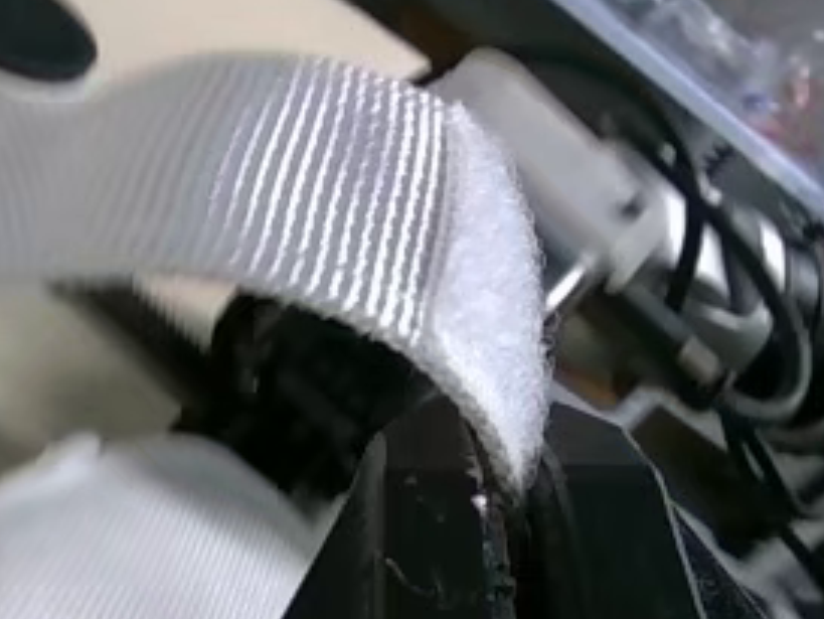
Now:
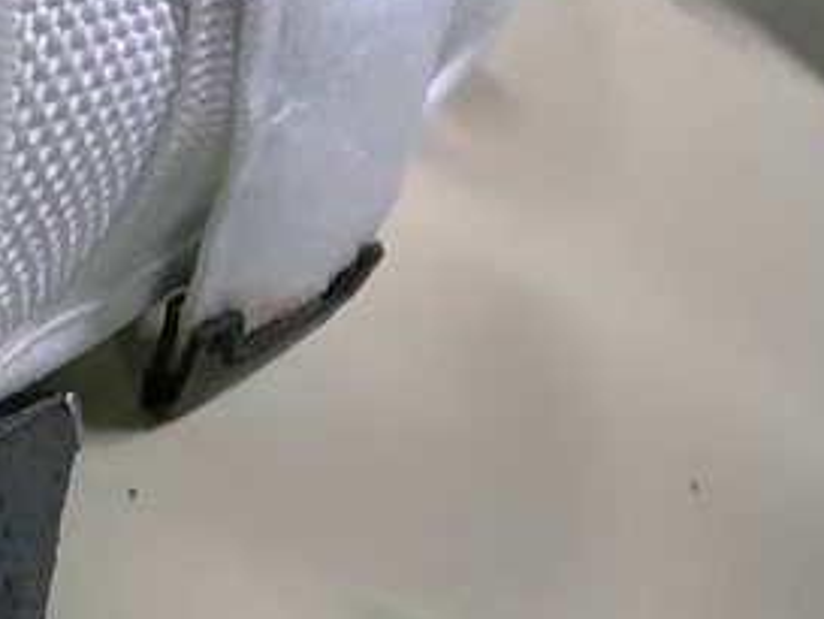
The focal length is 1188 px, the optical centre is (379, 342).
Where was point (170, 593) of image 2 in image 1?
out of view
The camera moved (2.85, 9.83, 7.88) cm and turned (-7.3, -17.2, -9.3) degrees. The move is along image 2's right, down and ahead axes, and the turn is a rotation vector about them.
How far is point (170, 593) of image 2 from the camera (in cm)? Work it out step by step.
Match in image 1: out of view, so can't triangulate
Depth by eye: about 9.8 cm
